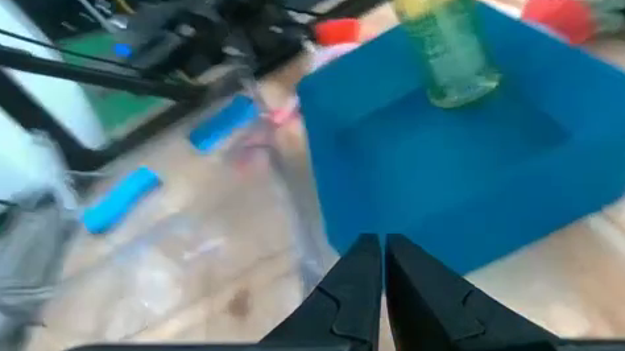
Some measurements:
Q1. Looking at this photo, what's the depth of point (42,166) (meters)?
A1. 0.664 m.

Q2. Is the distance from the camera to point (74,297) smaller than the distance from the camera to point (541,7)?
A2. No.

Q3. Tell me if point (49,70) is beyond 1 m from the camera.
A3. No.

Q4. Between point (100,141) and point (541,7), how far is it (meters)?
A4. 0.738 m.

